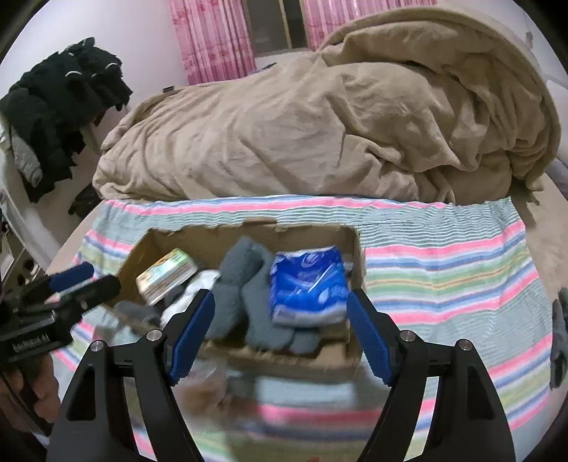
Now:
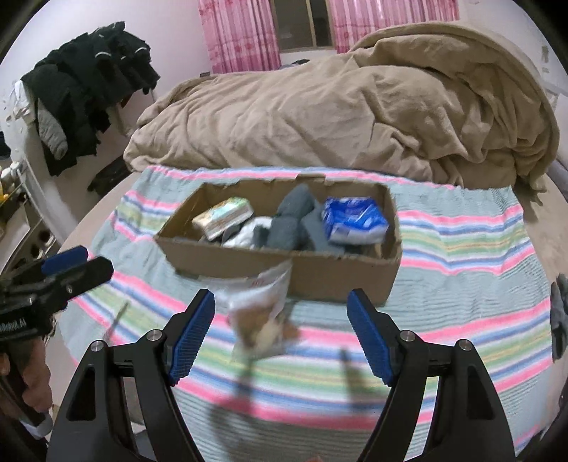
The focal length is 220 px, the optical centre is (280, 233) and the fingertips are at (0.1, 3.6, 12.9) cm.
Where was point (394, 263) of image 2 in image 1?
[351, 365]
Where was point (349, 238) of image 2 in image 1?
[298, 321]
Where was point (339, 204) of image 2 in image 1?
[291, 263]
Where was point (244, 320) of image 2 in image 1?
[188, 402]
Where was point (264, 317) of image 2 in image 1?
[208, 402]
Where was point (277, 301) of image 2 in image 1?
[217, 390]
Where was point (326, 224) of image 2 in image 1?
[270, 299]
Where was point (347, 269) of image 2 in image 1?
[291, 368]
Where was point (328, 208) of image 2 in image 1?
[275, 272]
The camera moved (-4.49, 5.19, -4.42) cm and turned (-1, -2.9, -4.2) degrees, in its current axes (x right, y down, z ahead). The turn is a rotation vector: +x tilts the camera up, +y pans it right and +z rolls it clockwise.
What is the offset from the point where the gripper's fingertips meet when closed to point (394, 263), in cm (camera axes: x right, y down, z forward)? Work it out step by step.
In image 1: (351, 365)
Lens distortion: too large to triangulate
Depth by eye ≈ 14.5 cm
Right of the camera ≈ 8.4 cm
Down from the camera ≈ 2.3 cm
Offset = (right, down, depth) - fingertips = (8.4, 2.3, 14.5) - (0.1, 3.6, 12.9) = (8.3, -1.3, 1.6) cm
Between the fingers? no
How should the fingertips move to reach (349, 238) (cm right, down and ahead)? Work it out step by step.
In image 1: (298, 321)
Lens distortion: small
Without the rotation = (298, 321) rotated by (1, 2.9, 4.2) degrees = (303, 318)
Shift in y = 318 - 238 = 80 px
Pixels from centre = 318 - 233 = 85 px
Depth = (focal length × move down - pixels from centre × move ahead) / shift = (220 × 5.19 - 85 × (-4.42)) / 80 = (1141.8 - (-375.7)) / 80 = 1517.5 / 80 = 19.0 cm
Right of the camera ≈ 6.2 cm
Down from the camera ≈ 0.5 cm
Offset = (right, down, depth) - fingertips = (6.2, 0.5, 19.0) - (0.1, 3.6, 12.9) = (6.1, -3.1, 6.1) cm
Between the fingers? no
